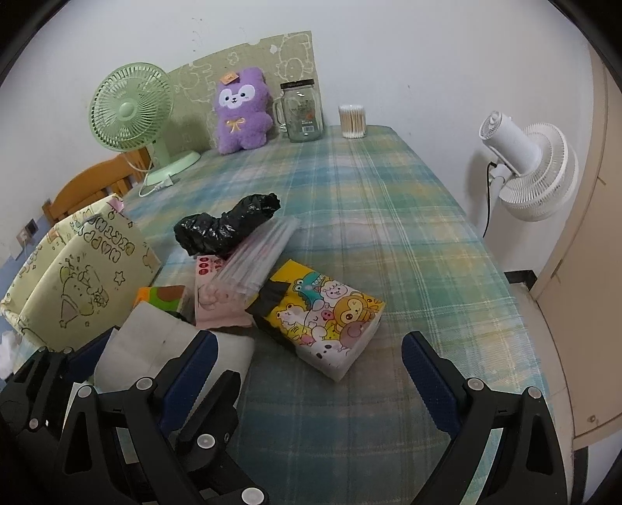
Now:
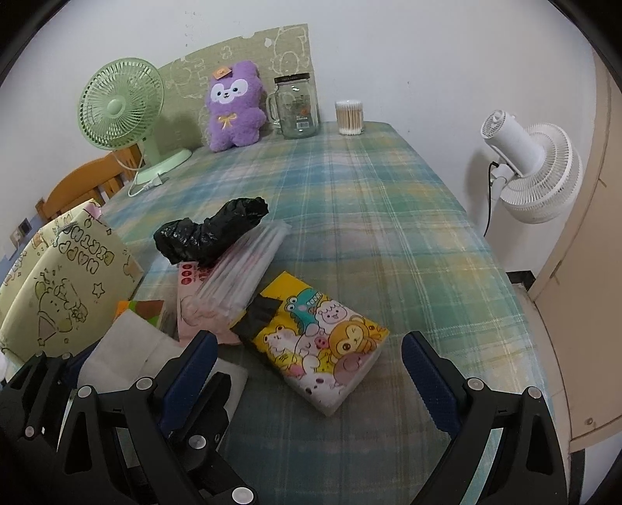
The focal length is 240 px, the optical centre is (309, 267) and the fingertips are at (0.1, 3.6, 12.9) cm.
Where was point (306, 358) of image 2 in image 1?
[314, 329]
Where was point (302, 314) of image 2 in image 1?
[309, 292]
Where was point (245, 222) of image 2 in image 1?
[260, 215]
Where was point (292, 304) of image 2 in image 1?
[299, 285]
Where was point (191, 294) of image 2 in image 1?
[208, 282]
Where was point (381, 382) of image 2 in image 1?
[383, 352]
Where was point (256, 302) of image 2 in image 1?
[267, 286]
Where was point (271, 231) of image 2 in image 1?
[283, 225]
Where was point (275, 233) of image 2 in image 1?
[286, 227]
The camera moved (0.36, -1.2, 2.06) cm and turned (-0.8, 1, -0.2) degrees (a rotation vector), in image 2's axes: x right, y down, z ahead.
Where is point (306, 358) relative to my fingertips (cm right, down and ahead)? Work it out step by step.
Match in image 1: (314, 329)
Lens distortion: too large to triangulate
Estimated depth ≈ 10.9 cm
Right of the camera ≈ -0.1 cm
Down from the camera ≈ 4.4 cm
Offset = (right, down, depth) - fingertips = (-0.1, 4.4, 10.9) - (0.1, 3.6, 12.9) = (-0.2, 0.8, -2.0) cm
Is that point where the fingertips would close? yes
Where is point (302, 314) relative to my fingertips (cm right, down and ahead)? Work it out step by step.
Match in image 1: (309, 292)
Lens distortion: small
Corrected for the turn = (309, 292) rotated by (0.8, -1, 0.2) degrees = (305, 289)
Shift in y = 289 - 314 = -25 px
Pixels from centre = 289 - 267 = 22 px
Depth = (focal length * move down - pixels from centre * move ahead) / shift = (240 * (-1.2) - 22 * 2.06) / (-25) = (-288 - 45.32) / (-25) = -333.32 / (-25) = 13.3 cm
Right of the camera = (x - centre x) * depth / focal length = (302 - 309) * 13.3 / 240 = -0.4 cm
Down from the camera = (y - centre y) * depth / focal length = (314 - 267) * 13.3 / 240 = 2.6 cm
Offset = (right, down, depth) - fingertips = (-0.4, 2.6, 13.3) - (0.1, 3.6, 12.9) = (-0.5, -1.0, 0.4) cm
Is that point where the fingertips would close? maybe
